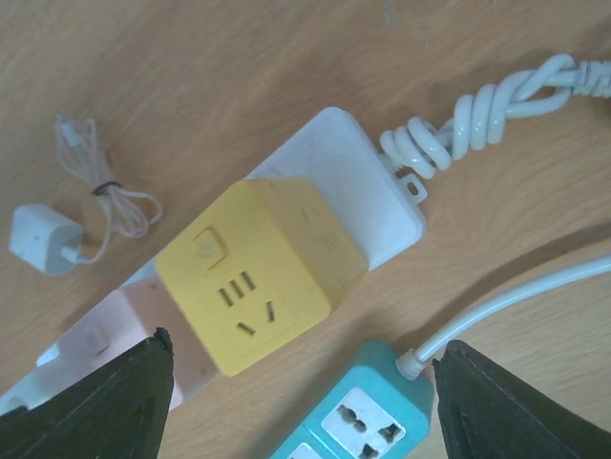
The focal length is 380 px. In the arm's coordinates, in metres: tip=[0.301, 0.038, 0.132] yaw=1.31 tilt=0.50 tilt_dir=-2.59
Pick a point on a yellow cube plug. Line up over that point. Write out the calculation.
Yellow cube plug: at (265, 263)
Spot straight below the gripper: (351, 305)
Error right in the picture ≈ -0.029 m
Error up in the picture ≈ 0.016 m
Picture right, in the arm's axes = (cos(yaw), sin(yaw)) = (cos(1.31), sin(1.31)) = (0.258, 0.966)
Picture up, in the arm's axes = (-sin(yaw), cos(yaw)) = (-0.966, 0.258)
Move = error right × picture right + error up × picture up = -0.029 × (0.258, 0.966) + 0.016 × (-0.966, 0.258) = (-0.023, -0.024) m
New position = tip + move = (0.301, 0.038) + (-0.023, -0.024) = (0.278, 0.014) m
Distance to move = √((-0.023)² + (-0.024)²) = 0.033 m
Lined up already (within 0.02 m)? 0.033 ≥ 0.02, so no
